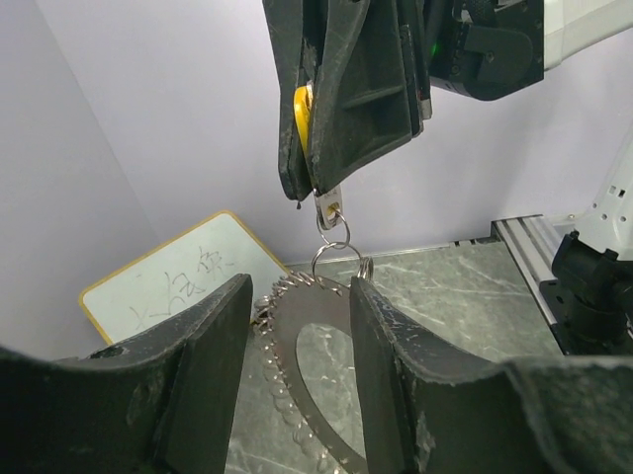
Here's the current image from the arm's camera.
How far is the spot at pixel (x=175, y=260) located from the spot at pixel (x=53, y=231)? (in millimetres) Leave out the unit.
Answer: 193
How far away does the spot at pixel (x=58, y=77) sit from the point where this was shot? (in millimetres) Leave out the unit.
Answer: 651
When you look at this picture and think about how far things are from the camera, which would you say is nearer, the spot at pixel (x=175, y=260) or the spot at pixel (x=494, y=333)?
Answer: spot at pixel (x=494, y=333)
